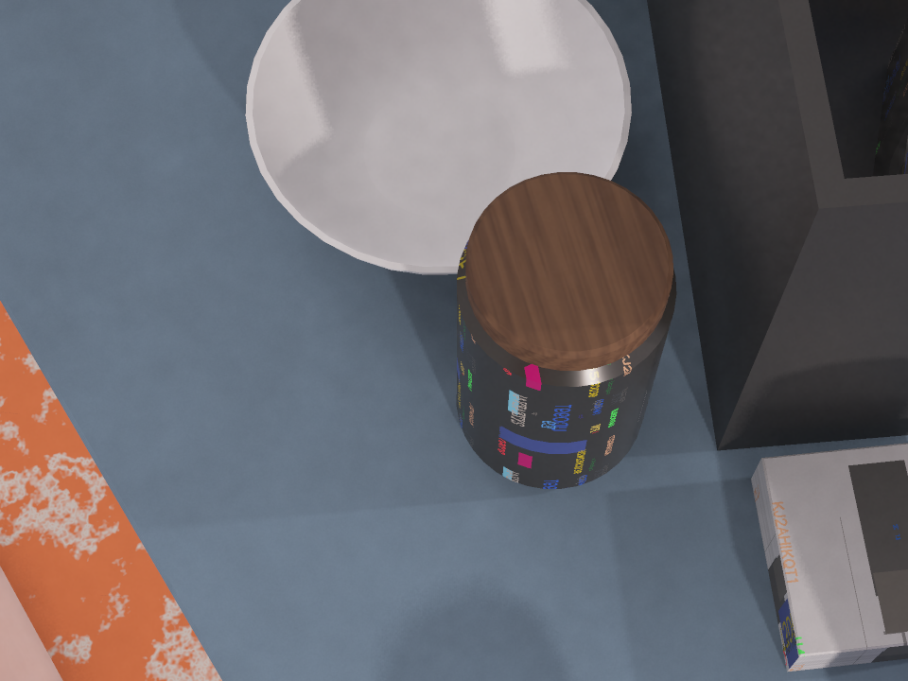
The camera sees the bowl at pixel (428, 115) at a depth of 78.2 cm.
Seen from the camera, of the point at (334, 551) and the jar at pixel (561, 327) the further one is the point at (334, 551).
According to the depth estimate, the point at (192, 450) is 72.1 cm from the camera.
